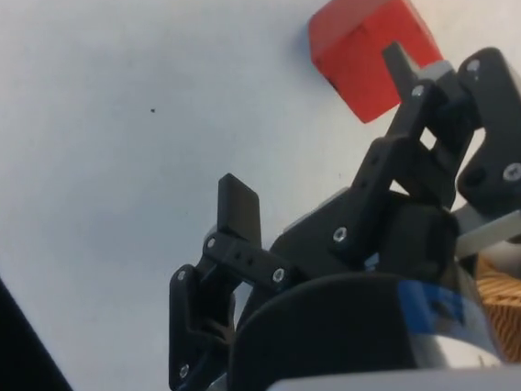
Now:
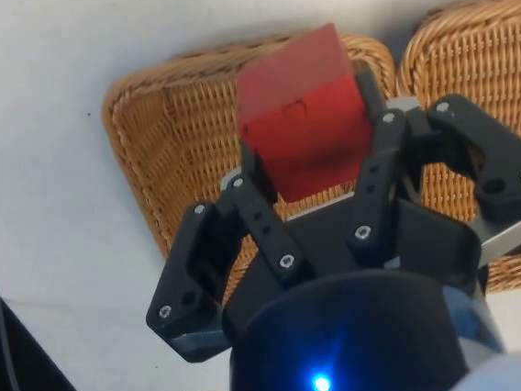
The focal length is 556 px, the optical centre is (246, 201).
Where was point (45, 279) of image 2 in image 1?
out of view
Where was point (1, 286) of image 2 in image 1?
out of view
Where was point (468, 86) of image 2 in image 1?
out of view
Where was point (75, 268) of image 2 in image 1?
out of view
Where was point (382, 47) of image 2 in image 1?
out of view
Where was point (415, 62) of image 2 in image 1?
out of view
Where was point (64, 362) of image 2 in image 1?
out of view
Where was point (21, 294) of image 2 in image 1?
out of view
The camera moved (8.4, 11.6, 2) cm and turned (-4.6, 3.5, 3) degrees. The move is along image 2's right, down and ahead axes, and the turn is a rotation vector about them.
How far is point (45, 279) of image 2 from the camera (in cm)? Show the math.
Match in image 1: out of view, so can't triangulate
Depth by eye: about 59.5 cm
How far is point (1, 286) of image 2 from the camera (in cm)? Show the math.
Match in image 1: out of view, so can't triangulate
Depth by eye: about 60.1 cm
